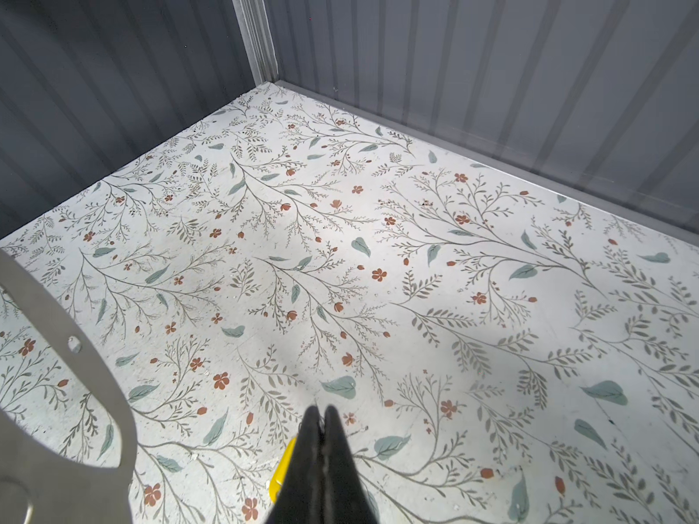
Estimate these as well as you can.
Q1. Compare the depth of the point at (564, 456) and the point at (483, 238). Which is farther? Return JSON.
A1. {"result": "point at (483, 238)"}

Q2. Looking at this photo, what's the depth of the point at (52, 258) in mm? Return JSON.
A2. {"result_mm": 394}

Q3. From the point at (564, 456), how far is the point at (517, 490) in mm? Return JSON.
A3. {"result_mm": 47}

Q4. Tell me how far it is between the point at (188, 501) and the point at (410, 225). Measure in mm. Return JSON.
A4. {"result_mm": 349}

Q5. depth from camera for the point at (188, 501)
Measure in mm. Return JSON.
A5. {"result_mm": 237}

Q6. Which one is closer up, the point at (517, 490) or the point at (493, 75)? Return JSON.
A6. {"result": "point at (517, 490)"}

